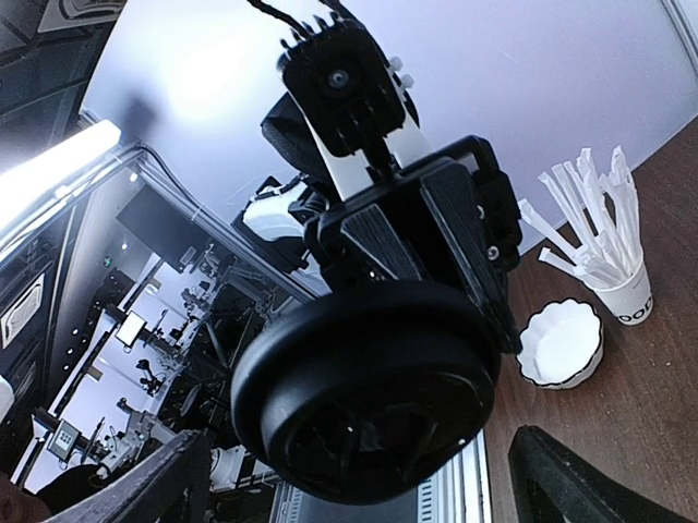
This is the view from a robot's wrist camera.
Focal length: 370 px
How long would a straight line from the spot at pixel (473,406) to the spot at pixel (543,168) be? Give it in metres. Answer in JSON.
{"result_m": 0.68}
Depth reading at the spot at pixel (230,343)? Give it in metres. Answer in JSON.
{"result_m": 3.39}
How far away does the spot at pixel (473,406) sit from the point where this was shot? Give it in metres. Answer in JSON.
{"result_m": 0.10}
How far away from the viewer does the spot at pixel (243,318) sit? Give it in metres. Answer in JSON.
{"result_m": 3.56}
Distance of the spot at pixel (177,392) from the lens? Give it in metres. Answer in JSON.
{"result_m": 2.90}
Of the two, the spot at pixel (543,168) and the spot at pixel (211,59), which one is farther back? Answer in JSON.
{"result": "spot at pixel (543,168)"}
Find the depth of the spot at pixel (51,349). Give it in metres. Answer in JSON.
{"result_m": 3.27}
